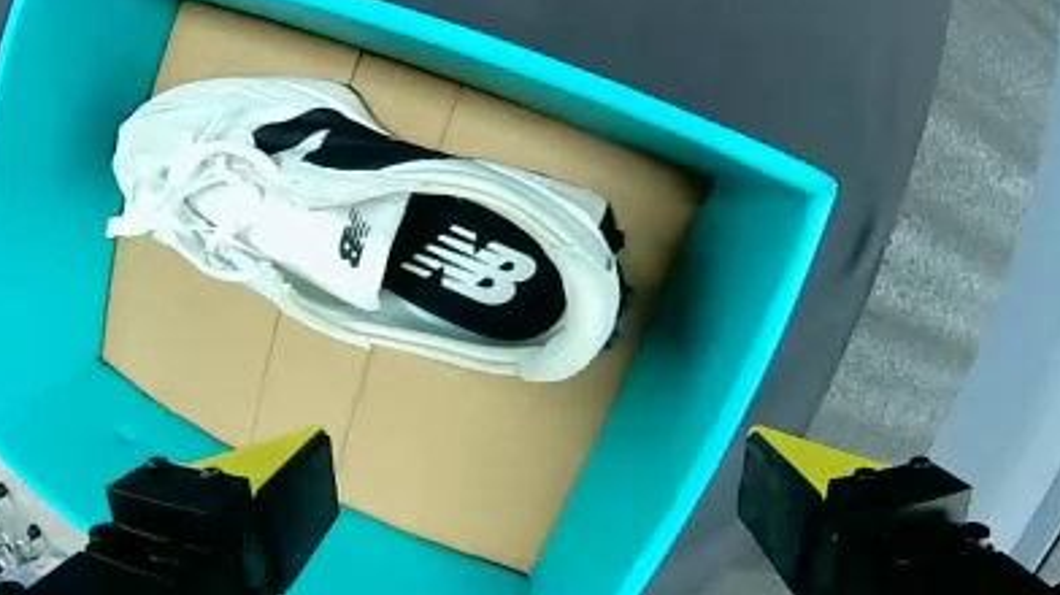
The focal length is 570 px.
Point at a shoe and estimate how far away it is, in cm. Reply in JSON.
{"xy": [371, 236], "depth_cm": 22.2}
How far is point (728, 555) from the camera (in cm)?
33.9
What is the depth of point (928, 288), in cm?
32.0
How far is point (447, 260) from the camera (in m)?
0.266
